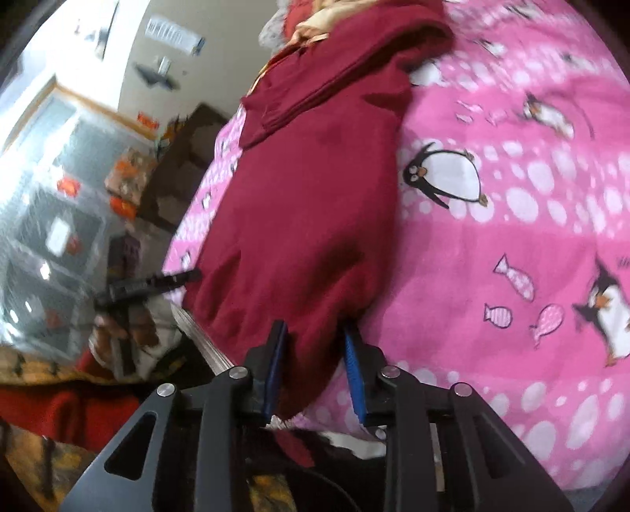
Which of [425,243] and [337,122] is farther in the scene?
[337,122]

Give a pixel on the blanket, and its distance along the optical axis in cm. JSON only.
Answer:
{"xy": [512, 217], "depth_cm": 9.1}

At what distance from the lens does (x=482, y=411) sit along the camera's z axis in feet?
0.178

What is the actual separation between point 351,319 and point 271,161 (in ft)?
0.801

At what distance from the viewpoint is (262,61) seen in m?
1.131

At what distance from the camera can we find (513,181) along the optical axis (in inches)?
3.74

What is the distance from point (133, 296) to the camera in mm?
245

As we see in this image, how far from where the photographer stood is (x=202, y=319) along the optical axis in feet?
0.769

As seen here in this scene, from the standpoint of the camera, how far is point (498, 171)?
0.102 metres

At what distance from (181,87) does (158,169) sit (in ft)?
2.539

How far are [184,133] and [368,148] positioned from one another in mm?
1946

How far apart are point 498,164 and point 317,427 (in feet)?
0.623

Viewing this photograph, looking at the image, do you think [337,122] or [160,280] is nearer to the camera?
[337,122]

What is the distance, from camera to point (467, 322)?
0.298ft

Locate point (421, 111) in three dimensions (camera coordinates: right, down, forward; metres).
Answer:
(0.083, -0.120, 0.149)

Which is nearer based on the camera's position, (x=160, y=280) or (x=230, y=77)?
(x=160, y=280)

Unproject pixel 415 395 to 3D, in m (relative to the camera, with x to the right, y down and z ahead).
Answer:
(0.032, 0.042, 0.065)

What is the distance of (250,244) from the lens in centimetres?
23.7
